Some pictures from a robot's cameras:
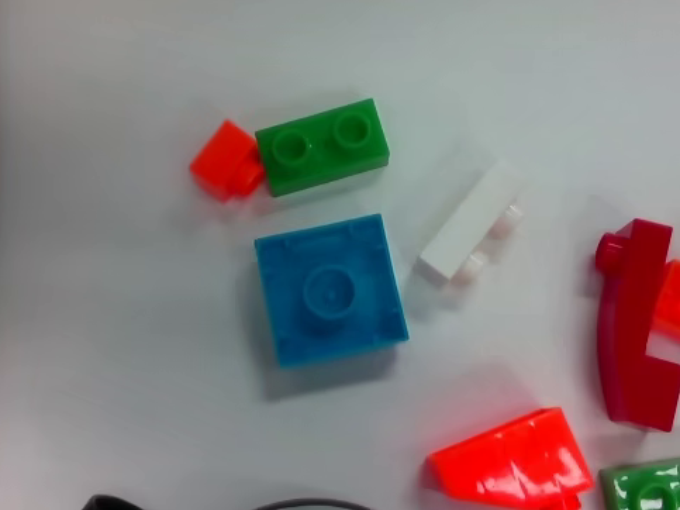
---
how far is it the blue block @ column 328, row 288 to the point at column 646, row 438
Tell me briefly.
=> The distance is about 3.4 inches.
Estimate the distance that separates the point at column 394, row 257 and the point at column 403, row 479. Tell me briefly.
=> Just about 2.2 inches.
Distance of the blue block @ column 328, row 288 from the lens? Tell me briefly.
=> I'd say 8.3 inches.
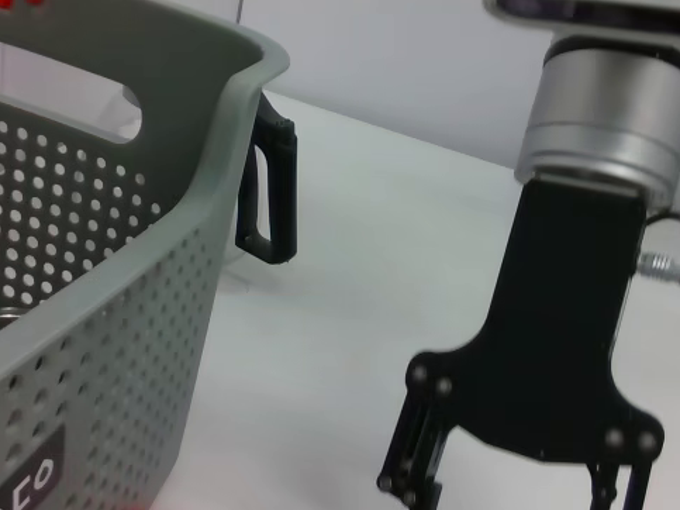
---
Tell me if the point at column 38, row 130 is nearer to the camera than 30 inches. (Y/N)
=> Y.
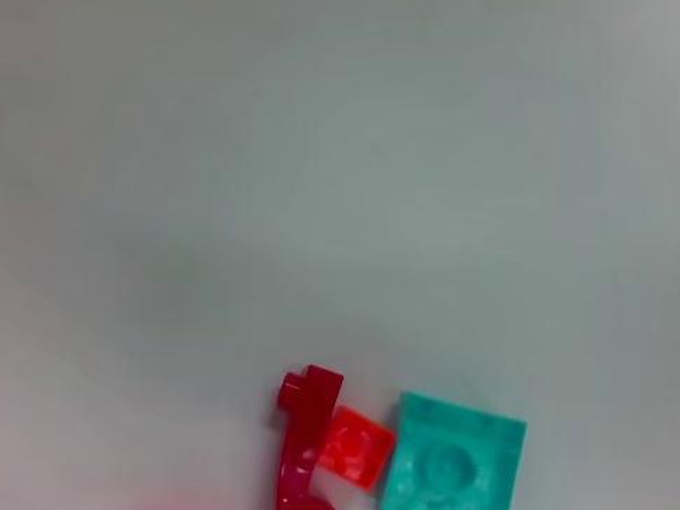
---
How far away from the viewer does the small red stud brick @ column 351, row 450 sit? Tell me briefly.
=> Depth: 8.4 inches.
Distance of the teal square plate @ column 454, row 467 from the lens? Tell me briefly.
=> It's roughly 8.5 inches from the lens.
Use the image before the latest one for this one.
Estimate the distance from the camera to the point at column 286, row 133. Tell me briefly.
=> Roughly 20.2 inches from the viewpoint.
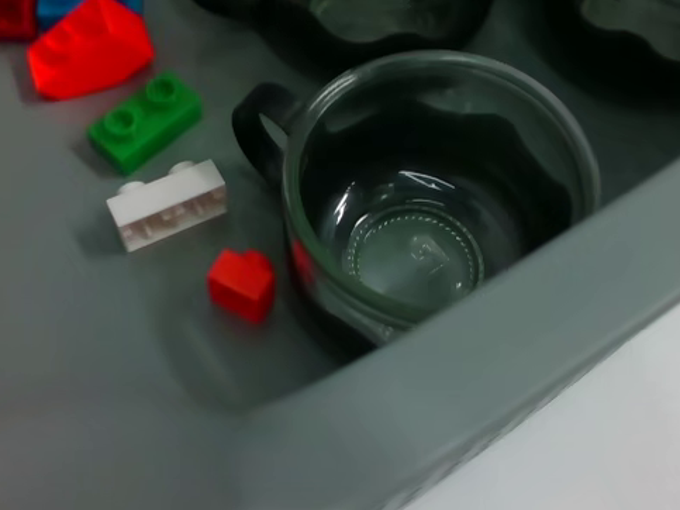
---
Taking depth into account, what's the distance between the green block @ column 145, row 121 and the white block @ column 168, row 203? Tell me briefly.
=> Looks like 1.2 inches.
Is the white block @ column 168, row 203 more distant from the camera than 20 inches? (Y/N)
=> N.
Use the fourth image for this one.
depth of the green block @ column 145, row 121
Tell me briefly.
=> 10.0 inches from the camera.
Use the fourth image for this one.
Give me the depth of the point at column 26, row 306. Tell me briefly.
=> It's roughly 9.2 inches from the lens.
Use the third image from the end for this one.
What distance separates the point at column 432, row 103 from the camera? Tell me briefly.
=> The depth is 36.5 inches.
